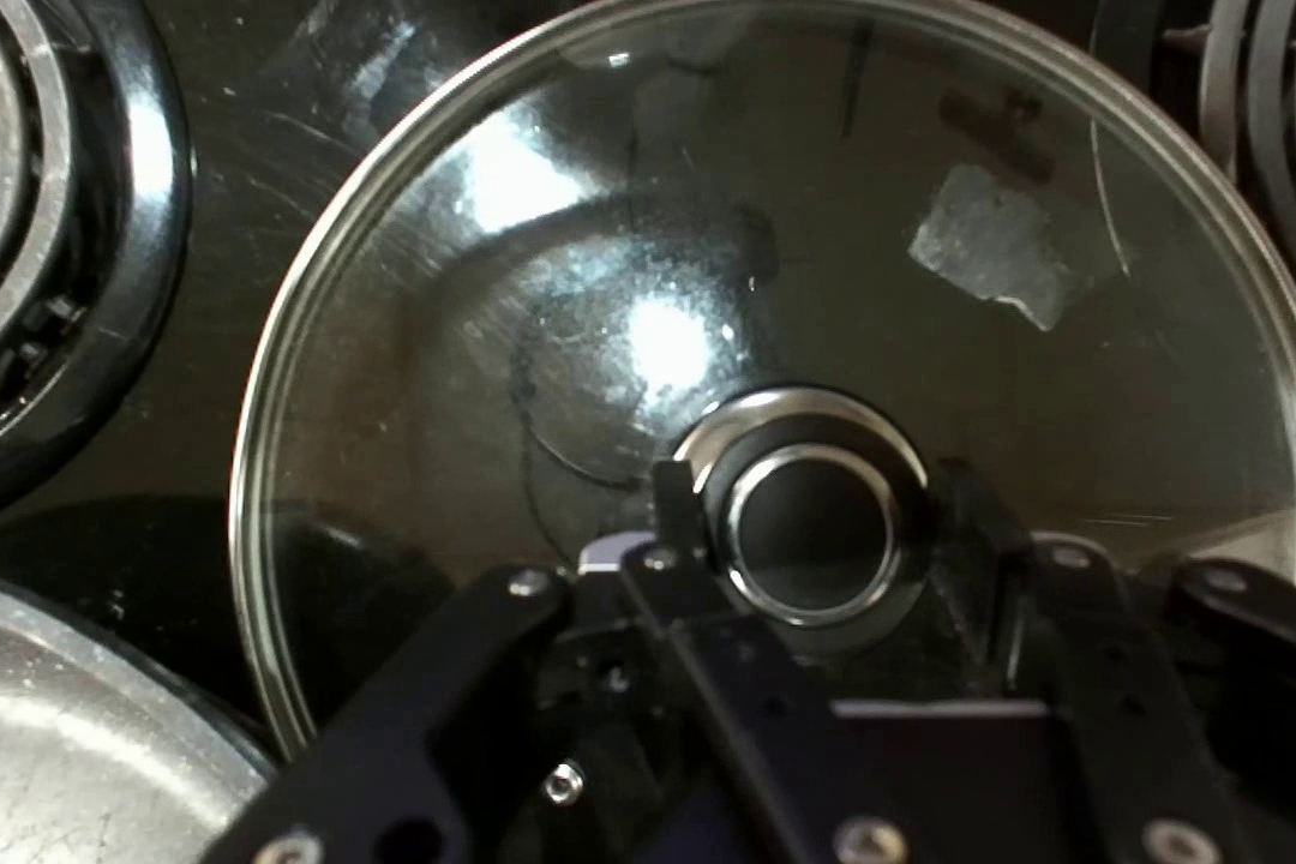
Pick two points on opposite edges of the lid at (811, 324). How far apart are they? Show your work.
Real span ~ 24.5 cm
Edges: (246, 405), (1275, 259)
Span in the image = sqrt((1275 - 246)**2 + (405 - 259)**2) = 1039 px
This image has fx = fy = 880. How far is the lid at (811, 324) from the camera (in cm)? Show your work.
Depth = focal length * real span / span in the image = 880 * 24.5 / 1039 = 20.8 cm
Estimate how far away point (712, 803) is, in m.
0.084
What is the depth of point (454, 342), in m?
0.221
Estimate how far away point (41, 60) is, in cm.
21.5
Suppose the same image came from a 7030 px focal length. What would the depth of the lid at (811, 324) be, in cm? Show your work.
Depth = focal length * real span / span in the image = 7030 * 24.5 / 1039 = 165.8 cm
